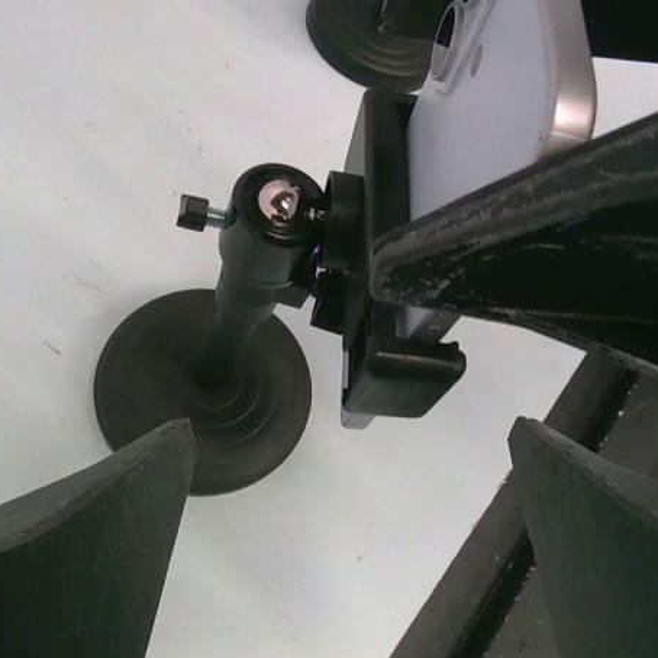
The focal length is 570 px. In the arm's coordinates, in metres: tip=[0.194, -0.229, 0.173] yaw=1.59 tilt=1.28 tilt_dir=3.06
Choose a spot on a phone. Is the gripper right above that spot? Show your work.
Phone: at (507, 97)
Where the gripper would land: (350, 419)
Offset right in the image ~ 0.004 m
Offset up in the image ~ 0.037 m
Image right, in the arm's axes = (cos(yaw), sin(yaw)) = (cos(1.59), sin(1.59)) = (-0.019, 1.000)
Image up, in the arm's axes = (-sin(yaw), cos(yaw)) = (-1.000, -0.019)
Move = offset right * image right + offset up * image up = 0.004 * (-0.019, 1.000) + 0.037 * (-1.000, -0.019) = (-0.037, 0.003) m
New position = tip + move = (0.194, -0.229) + (-0.037, 0.003) = (0.157, -0.226) m
Length of the move = sqrt((-0.037)**2 + 0.003**2) = 0.037 m
Lined up (within 0.02 m)? 0.037 >= 0.02, so no
